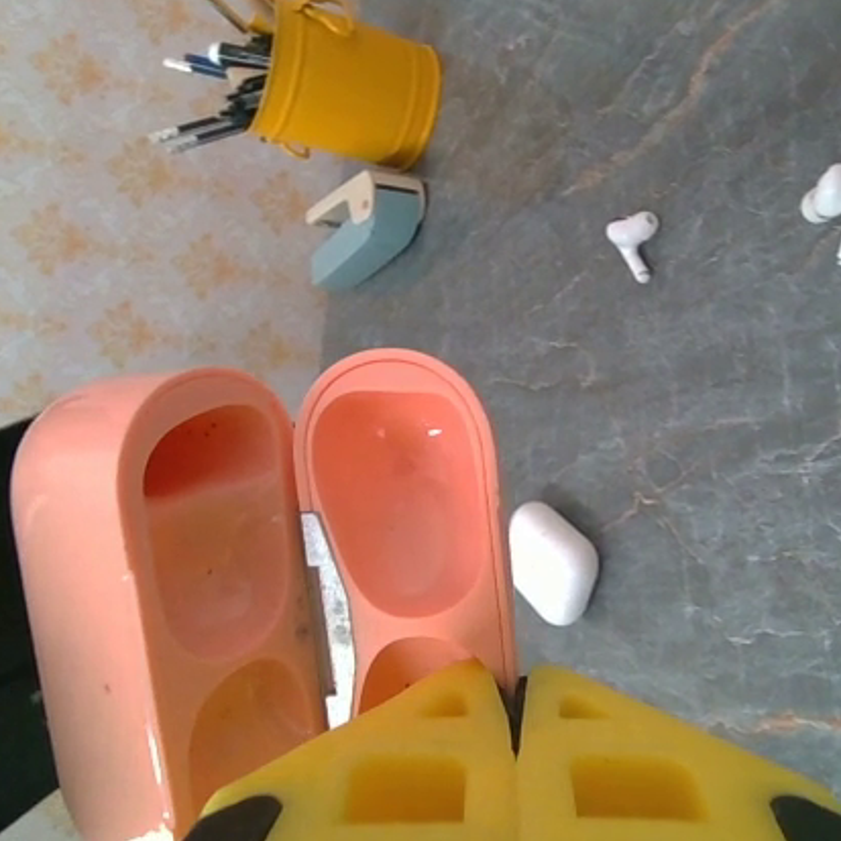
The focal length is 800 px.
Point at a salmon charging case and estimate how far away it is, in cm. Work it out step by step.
Location: (163, 489)
Endpoints: (34, 650), (508, 571)
Size in the image = sqrt((508 - 34)**2 + (650 - 571)**2) = 481 px
Actual size ~ 5.0 cm
Distance = focal length * actual size / size in the image = 800 * 5.0 / 481 = 8.3 cm
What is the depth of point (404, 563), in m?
0.087
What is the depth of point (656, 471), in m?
0.339
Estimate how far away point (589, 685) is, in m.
0.084
